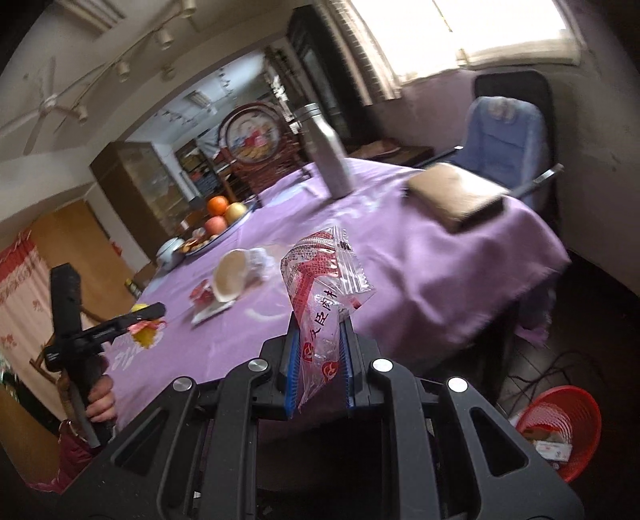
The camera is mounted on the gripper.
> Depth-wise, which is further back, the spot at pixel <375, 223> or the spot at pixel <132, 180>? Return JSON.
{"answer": "spot at pixel <132, 180>"}
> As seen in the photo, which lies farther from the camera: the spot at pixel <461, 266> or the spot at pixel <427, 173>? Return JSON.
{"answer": "spot at pixel <427, 173>"}
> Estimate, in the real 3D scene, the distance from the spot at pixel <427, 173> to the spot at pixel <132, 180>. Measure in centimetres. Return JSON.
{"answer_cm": 249.1}
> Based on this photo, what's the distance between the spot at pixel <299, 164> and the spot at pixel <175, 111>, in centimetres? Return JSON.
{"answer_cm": 348.4}
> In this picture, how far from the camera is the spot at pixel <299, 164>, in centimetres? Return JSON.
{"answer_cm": 77.2}
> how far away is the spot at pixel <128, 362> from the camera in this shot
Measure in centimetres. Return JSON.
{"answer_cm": 42.3}
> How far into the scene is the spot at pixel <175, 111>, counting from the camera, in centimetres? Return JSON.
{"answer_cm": 275.7}
